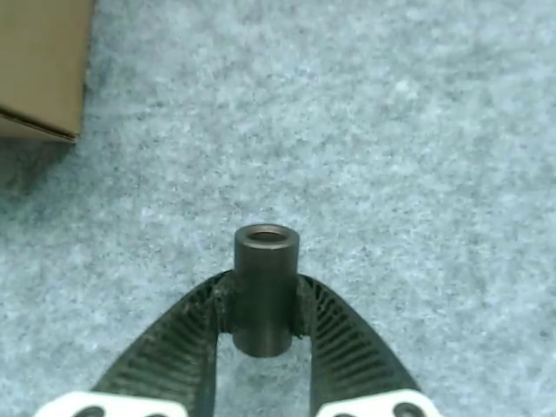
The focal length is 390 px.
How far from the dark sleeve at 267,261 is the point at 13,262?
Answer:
116 mm
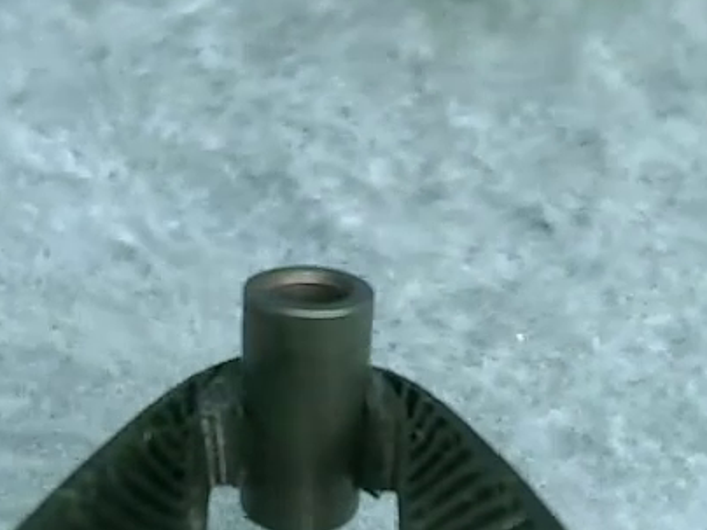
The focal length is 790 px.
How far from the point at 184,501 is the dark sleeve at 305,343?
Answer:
24 mm
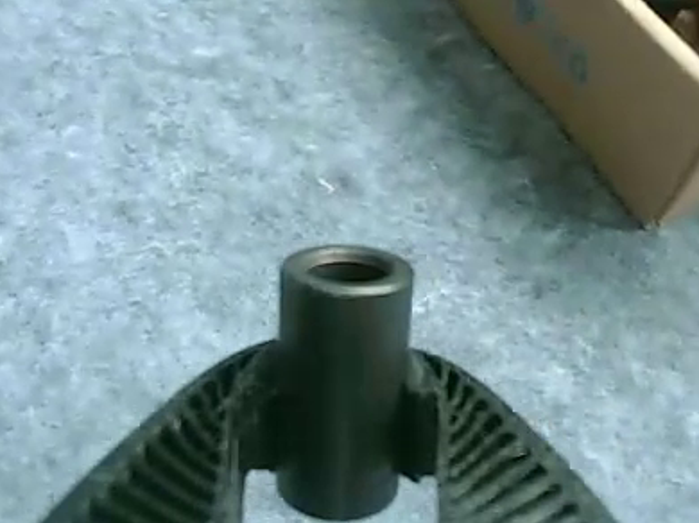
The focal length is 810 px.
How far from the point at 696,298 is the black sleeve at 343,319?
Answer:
126 mm
